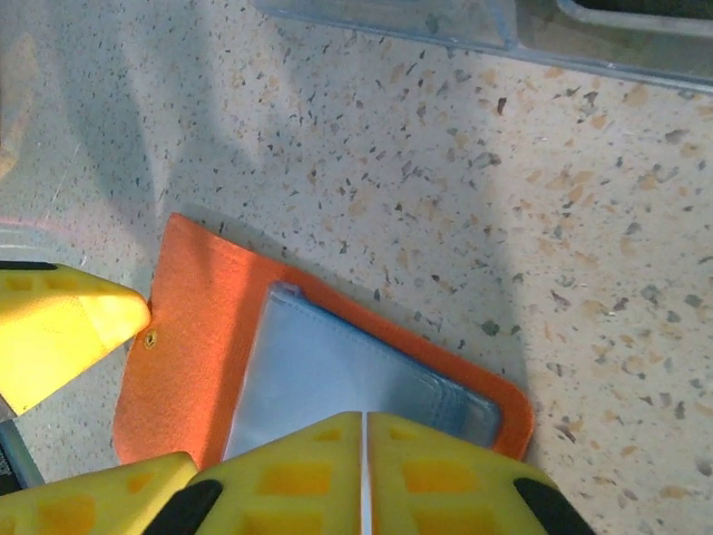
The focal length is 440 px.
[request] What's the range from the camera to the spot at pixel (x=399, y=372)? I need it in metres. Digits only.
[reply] 0.103
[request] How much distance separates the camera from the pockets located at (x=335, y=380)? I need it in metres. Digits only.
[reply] 0.114
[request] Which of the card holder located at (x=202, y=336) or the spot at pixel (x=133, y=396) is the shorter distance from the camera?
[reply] card holder located at (x=202, y=336)
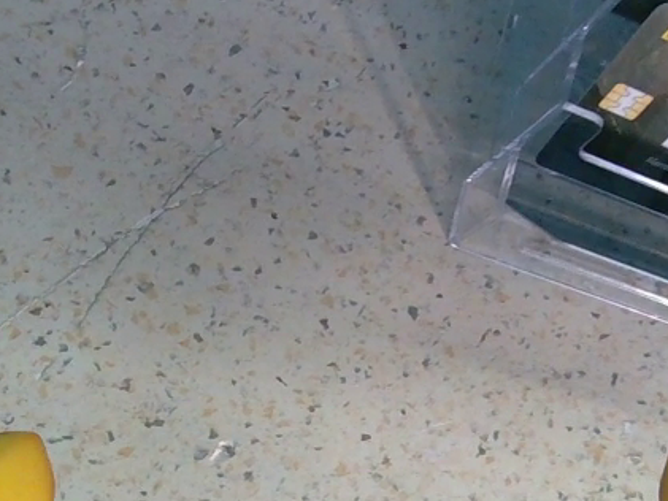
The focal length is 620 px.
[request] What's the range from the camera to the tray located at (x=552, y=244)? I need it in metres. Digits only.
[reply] 0.203
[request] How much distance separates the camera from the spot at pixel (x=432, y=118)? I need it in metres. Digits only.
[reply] 0.199
